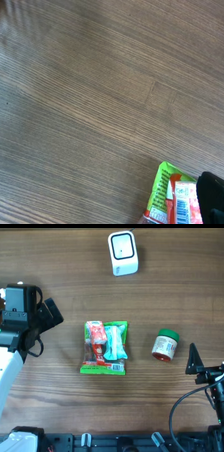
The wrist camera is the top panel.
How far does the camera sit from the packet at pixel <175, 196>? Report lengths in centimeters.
26.6 cm
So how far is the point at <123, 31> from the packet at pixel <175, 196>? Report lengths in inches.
9.4 in
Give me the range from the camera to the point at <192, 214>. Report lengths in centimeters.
25.3 cm
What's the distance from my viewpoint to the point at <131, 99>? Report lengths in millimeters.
288 mm
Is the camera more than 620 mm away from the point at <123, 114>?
no
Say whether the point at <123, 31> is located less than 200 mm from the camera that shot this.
no
